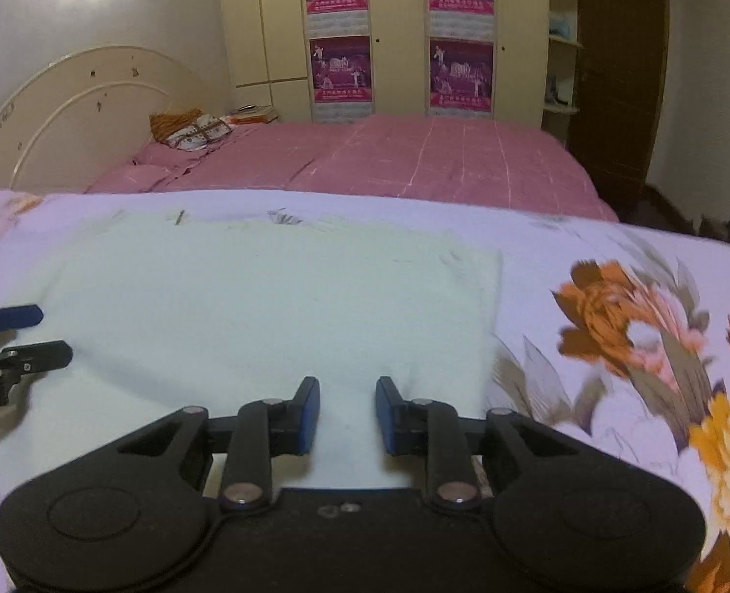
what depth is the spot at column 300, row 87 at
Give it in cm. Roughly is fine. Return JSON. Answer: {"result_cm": 201}
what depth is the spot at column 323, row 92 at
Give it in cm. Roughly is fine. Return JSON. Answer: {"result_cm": 202}
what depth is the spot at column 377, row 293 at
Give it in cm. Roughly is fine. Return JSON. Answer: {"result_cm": 20}
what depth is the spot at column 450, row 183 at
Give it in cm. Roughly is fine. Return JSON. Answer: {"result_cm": 98}
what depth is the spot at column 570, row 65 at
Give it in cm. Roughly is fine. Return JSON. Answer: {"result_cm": 186}
